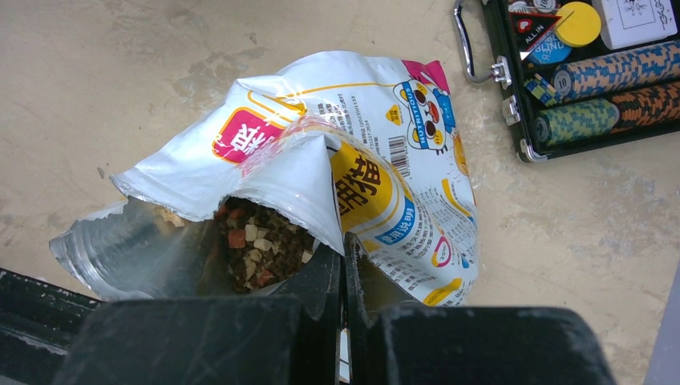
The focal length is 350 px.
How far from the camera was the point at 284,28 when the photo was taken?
406mm

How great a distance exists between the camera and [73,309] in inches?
15.68

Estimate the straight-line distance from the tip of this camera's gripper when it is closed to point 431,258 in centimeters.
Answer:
6.9

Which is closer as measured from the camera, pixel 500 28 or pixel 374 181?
pixel 374 181

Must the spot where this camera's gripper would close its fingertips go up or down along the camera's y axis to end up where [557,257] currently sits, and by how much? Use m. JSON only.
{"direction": "down", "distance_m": 0.043}

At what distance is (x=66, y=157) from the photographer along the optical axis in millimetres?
405

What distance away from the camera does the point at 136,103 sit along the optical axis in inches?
15.99

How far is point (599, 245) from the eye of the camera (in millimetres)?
396

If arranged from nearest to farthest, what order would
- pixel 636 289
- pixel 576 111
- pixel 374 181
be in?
pixel 374 181
pixel 576 111
pixel 636 289

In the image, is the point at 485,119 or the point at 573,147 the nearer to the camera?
the point at 573,147

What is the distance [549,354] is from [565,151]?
0.401 meters

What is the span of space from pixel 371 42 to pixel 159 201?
0.322m

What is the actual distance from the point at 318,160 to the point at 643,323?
0.465 meters

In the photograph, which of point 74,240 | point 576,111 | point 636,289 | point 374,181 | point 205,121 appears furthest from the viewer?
point 636,289

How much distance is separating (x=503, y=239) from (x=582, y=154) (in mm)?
134

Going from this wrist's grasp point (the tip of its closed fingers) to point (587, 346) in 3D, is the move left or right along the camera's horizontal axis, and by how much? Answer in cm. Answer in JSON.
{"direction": "right", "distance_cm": 2.4}

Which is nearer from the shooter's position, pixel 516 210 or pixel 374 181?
pixel 374 181

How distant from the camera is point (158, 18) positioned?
40.9 centimetres

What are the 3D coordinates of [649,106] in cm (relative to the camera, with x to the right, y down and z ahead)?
(31.3, -9.4, 35.5)

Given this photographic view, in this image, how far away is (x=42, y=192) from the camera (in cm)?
40.5

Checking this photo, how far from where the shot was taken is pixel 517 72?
36.1cm

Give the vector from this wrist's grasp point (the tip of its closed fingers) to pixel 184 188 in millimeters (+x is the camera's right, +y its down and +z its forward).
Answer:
(-80, -30, 29)

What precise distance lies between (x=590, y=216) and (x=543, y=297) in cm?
10.8

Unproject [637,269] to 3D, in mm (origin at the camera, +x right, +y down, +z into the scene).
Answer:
(334, 82, 395)

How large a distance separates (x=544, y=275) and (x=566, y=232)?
0.056 m

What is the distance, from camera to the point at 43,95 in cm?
40.8

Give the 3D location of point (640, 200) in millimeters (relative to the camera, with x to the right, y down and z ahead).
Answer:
(339, 3, 397)
